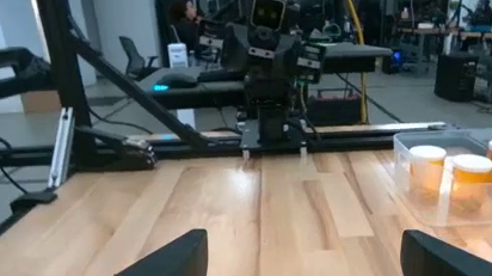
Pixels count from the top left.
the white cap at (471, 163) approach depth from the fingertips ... 35 centimeters
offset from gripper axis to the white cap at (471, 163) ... right by 23 centimeters and down by 9 centimeters
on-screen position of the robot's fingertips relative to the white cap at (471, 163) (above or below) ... below
